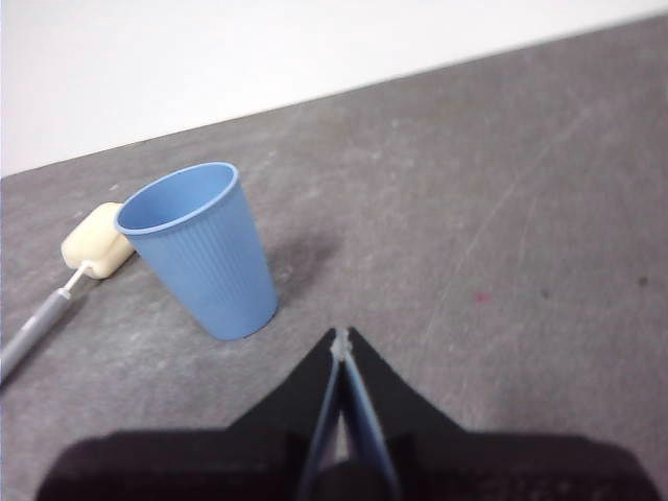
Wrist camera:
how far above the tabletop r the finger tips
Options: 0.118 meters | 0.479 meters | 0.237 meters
0.118 meters
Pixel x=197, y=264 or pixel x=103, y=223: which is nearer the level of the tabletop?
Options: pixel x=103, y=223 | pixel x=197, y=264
pixel x=103, y=223
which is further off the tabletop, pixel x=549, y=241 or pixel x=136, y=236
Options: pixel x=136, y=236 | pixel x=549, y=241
pixel x=136, y=236
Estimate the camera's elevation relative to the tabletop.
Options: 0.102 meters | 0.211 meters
0.211 meters
